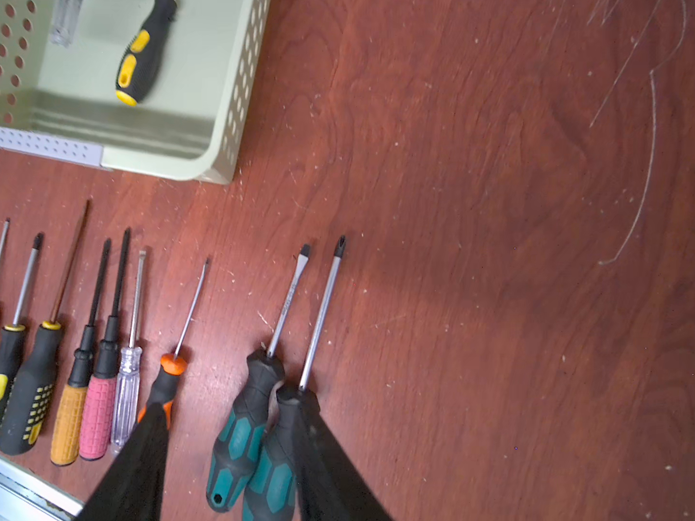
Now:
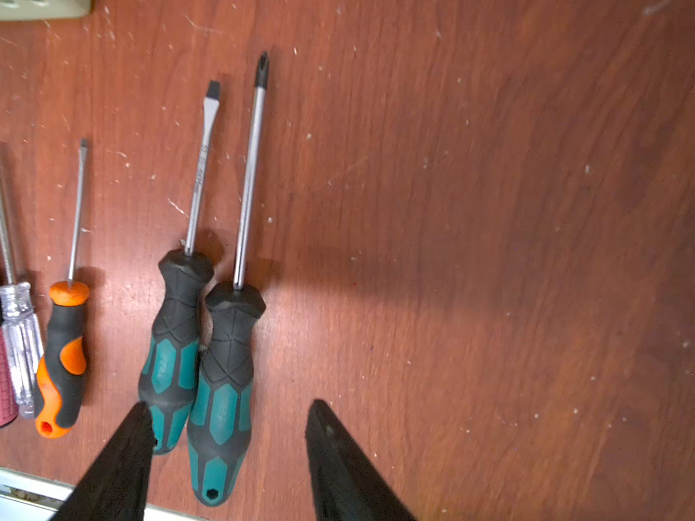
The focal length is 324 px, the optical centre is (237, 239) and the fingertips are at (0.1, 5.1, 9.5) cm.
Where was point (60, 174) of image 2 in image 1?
[184, 276]
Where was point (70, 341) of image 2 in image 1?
[167, 401]
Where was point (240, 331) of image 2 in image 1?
[300, 424]
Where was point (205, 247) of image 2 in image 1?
[280, 352]
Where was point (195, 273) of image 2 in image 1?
[275, 373]
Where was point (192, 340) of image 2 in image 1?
[263, 422]
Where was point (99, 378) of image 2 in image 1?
[175, 436]
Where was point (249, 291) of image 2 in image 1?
[310, 394]
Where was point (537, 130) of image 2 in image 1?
[527, 323]
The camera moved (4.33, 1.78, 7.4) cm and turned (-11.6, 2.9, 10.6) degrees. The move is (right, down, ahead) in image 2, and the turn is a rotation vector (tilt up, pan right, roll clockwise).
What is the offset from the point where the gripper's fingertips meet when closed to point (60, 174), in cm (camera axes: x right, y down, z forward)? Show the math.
In image 1: (184, 276)
Lens distortion: small
Corrected for the turn = (184, 276) rotated by (11.6, -2.9, -10.6) degrees = (169, 221)
Shift in x = 169 - 60 = 109 px
Pixels from centre = 169 - 237 = -68 px
Depth = (focal length * move right - pixels from centre * move ahead) / shift = (324 * 4.33 - (-68) * 7.4) / 109 = (1402.92 - (-503.2)) / 109 = 1906.12 / 109 = 17.5 cm
Right of the camera: about -9.6 cm
Down from the camera: about -3.2 cm
From the fingertips = (right, down, depth) - fingertips = (-9.6, -3.2, 17.5) - (0.1, 5.1, 9.5) = (-9.7, -8.3, 8.0) cm
Between the fingers? no
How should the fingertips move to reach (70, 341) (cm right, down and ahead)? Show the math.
In image 1: (167, 401)
Lens distortion: small
Corrected for the turn = (167, 401) rotated by (11.6, -2.9, -10.6) degrees = (179, 338)
Shift in x = 179 - 70 = 109 px
Pixels from centre = 179 - 237 = -58 px
Depth = (focal length * move right - pixels from centre * move ahead) / shift = (324 * 4.33 - (-58) * 7.4) / 109 = (1402.92 - (-429.2)) / 109 = 1832.12 / 109 = 16.8 cm
Right of the camera: about -8.6 cm
Down from the camera: about 4.9 cm
From the fingertips = (right, down, depth) - fingertips = (-8.6, 4.9, 16.8) - (0.1, 5.1, 9.5) = (-8.7, -0.2, 7.3) cm
Between the fingers? no
